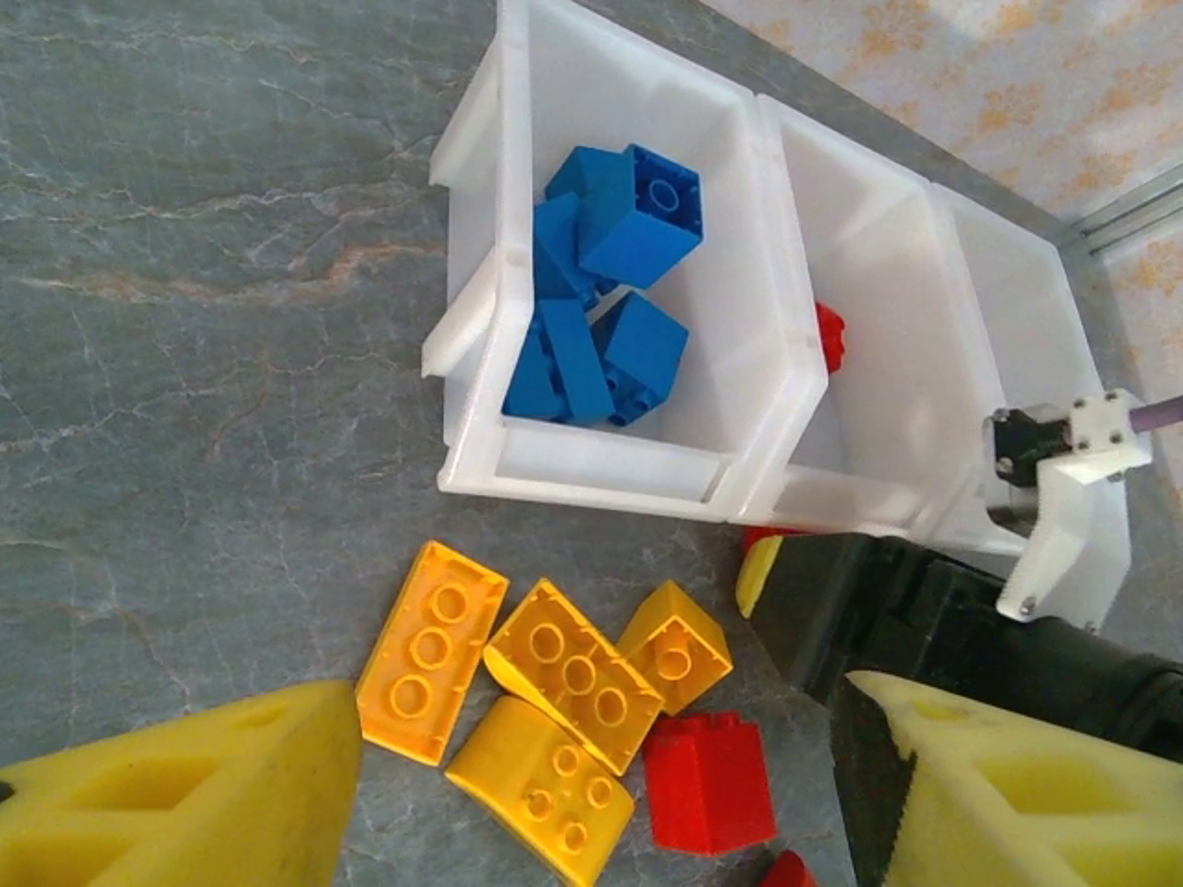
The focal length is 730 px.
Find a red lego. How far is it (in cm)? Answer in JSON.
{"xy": [705, 758], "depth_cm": 25.0}
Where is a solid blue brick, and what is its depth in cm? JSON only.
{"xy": [642, 207], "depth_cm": 26.3}
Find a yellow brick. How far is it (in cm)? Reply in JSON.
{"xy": [520, 765], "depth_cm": 22.9}
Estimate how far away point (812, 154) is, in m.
0.335
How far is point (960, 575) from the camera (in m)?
0.219
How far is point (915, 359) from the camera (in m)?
0.357
